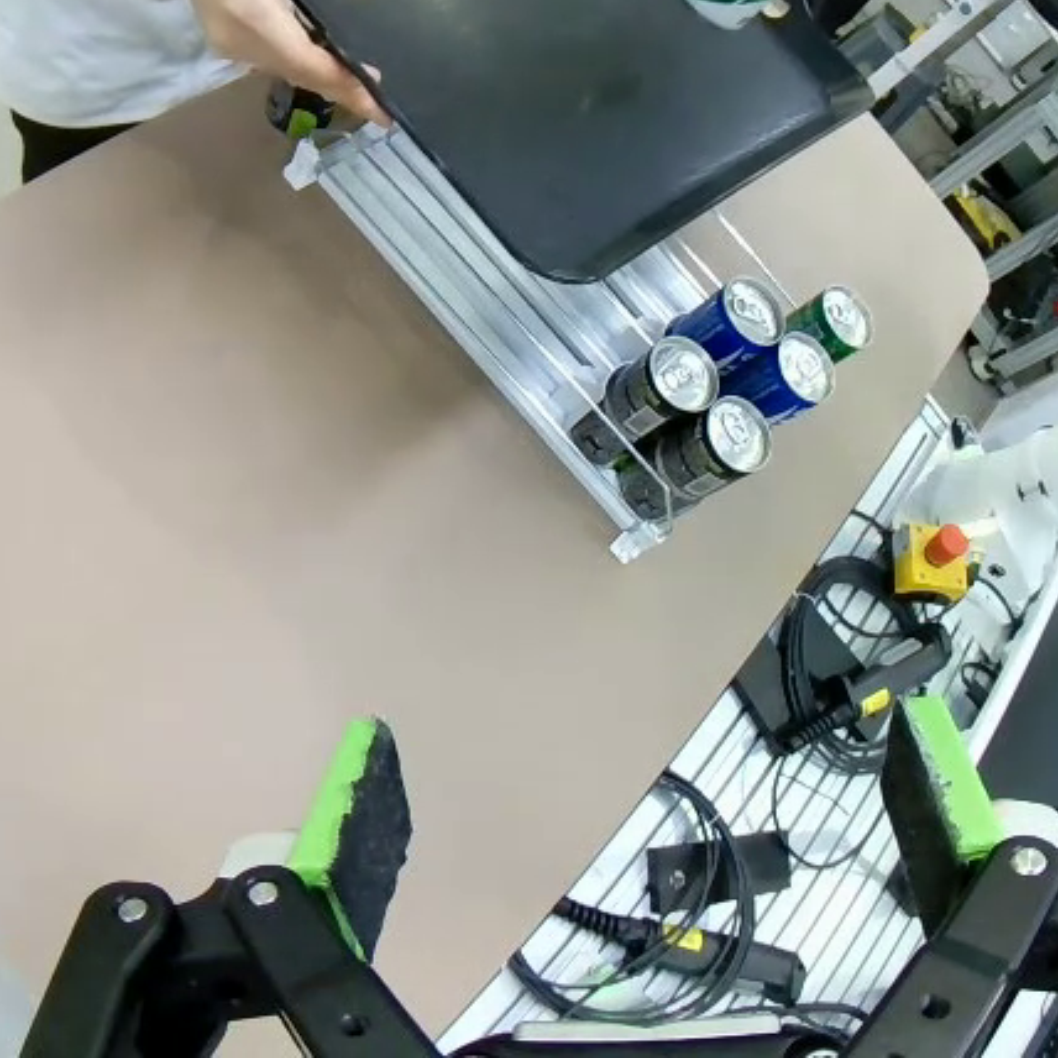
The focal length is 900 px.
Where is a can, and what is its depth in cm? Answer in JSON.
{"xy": [668, 384], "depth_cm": 54.8}
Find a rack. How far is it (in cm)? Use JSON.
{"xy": [547, 339], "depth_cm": 66.4}
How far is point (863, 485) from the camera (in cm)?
79.4
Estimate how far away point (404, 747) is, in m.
0.527
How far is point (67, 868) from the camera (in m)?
0.409
